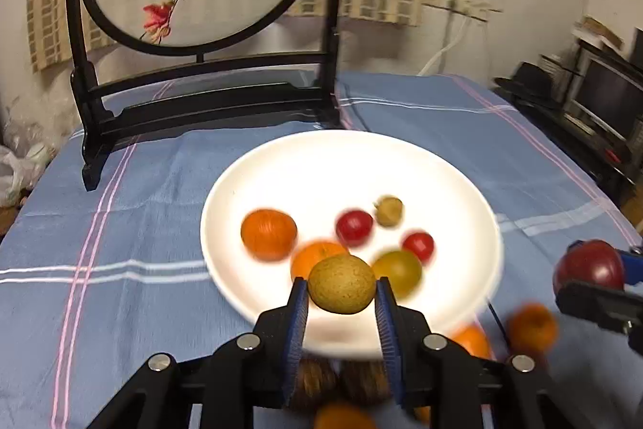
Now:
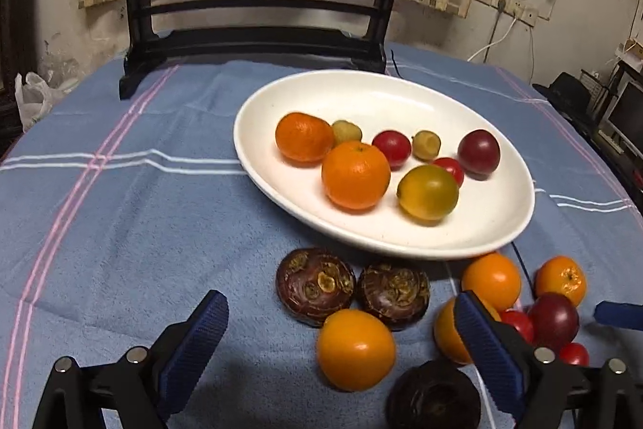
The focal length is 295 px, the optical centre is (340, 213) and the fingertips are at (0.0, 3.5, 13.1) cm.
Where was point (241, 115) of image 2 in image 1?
[206, 214]
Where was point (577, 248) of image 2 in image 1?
[552, 277]
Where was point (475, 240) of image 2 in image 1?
[444, 314]
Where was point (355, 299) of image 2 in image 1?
[339, 387]
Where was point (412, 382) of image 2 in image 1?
out of view
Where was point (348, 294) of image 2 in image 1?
[332, 387]
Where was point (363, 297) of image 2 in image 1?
[345, 386]
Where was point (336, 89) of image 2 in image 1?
[294, 160]
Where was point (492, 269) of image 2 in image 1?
[463, 338]
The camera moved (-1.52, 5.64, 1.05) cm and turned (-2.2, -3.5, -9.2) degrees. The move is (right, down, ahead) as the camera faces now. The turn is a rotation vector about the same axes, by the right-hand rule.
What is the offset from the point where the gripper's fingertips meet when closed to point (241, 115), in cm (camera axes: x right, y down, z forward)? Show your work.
In image 1: (206, 214)
Lens distortion: too large to triangulate
Depth by eye ≈ 21.1 cm
Right of the camera ≈ -7.6 cm
Down from the camera ≈ -7.6 cm
From the fingertips = (right, down, depth) - fingertips = (-7.6, -7.6, 21.1) - (0.0, 3.5, 13.1) = (-7.6, -11.1, 8.0) cm
Between the fingers? no
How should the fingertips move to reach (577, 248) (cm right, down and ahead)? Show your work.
In image 1: (552, 277)
Lens distortion: too large to triangulate
Depth by eye ≈ 21.4 cm
Right of the camera ≈ 22.8 cm
Down from the camera ≈ 3.3 cm
From the fingertips = (right, down, depth) - fingertips = (22.8, 3.3, 21.4) - (0.0, 3.5, 13.1) = (22.8, -0.2, 8.3) cm
Between the fingers? no
